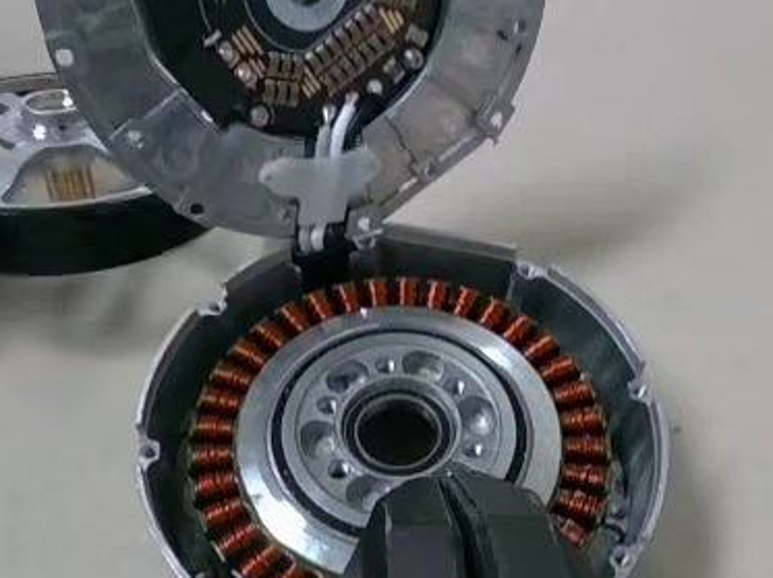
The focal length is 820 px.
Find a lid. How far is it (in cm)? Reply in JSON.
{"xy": [284, 73], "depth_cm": 15.5}
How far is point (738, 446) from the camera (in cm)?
17.6
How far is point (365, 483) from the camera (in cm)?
14.9
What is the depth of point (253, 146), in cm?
15.7
